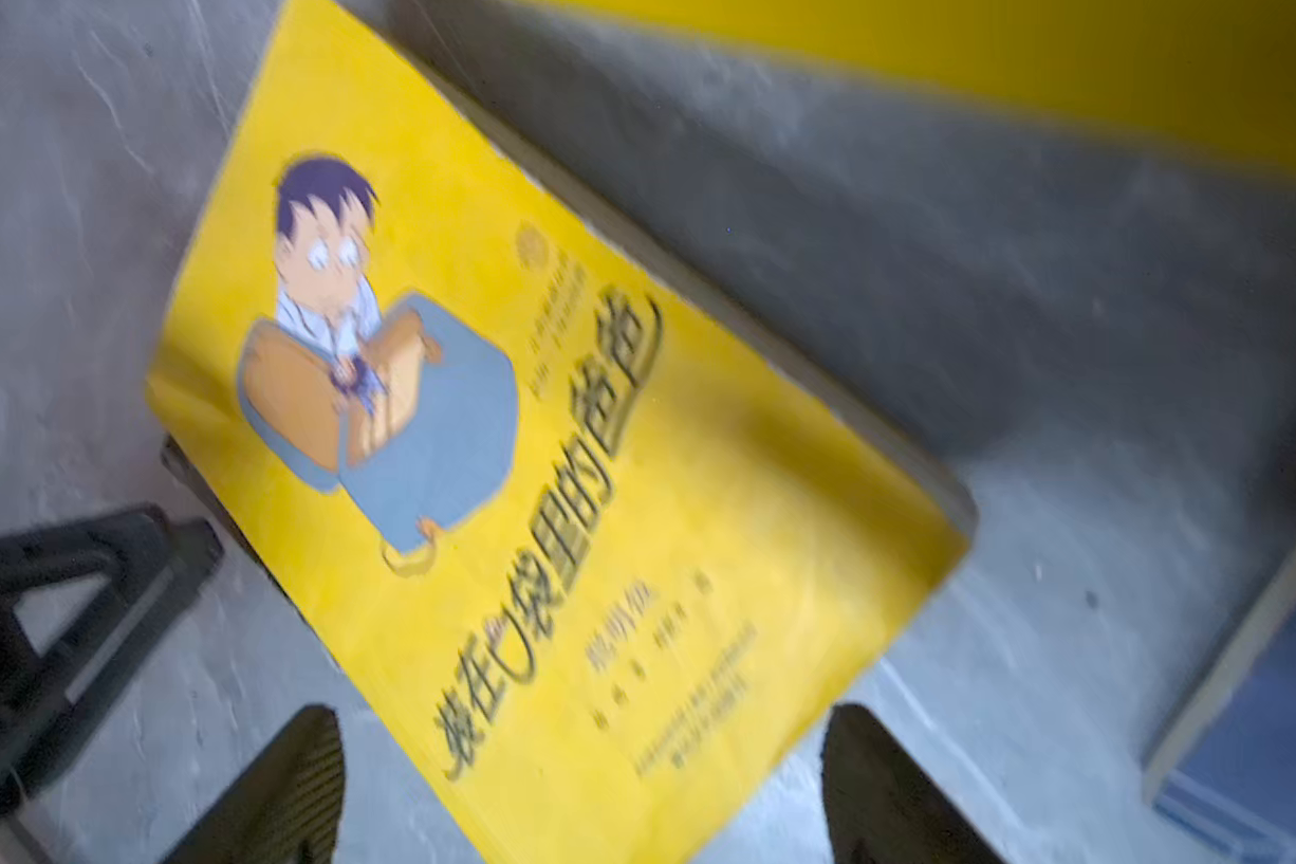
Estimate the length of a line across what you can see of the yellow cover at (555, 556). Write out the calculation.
Physical size ≈ 21.2 cm
Edge pixels: (188, 255), (788, 747)
Size in pixels = √((788 - 188)² + (747 - 255)²) = 776 px
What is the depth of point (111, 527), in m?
0.184
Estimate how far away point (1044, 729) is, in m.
0.148
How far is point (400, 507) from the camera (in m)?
0.192
